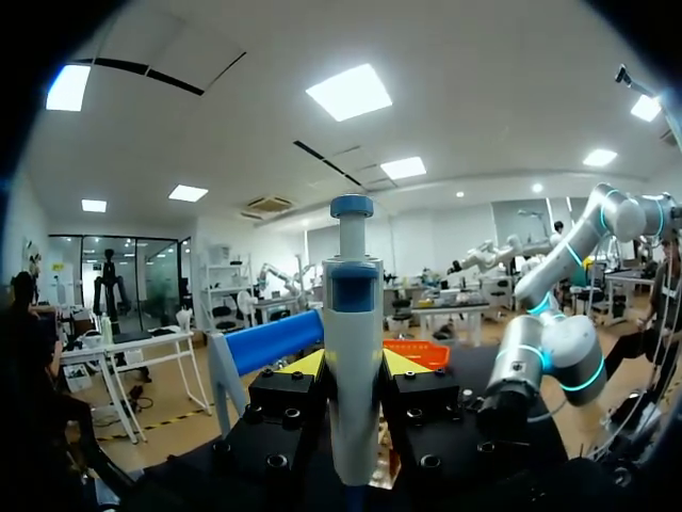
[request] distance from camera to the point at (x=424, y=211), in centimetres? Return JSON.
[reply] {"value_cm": 505.4}
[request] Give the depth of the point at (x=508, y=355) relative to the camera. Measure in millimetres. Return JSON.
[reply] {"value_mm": 286}
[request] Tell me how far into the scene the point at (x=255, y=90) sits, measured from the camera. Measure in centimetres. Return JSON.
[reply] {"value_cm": 132.4}
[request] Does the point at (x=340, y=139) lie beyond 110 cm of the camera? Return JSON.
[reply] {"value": true}
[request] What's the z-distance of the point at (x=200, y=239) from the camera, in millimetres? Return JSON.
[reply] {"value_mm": 4044}
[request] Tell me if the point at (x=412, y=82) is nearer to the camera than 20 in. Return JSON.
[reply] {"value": false}
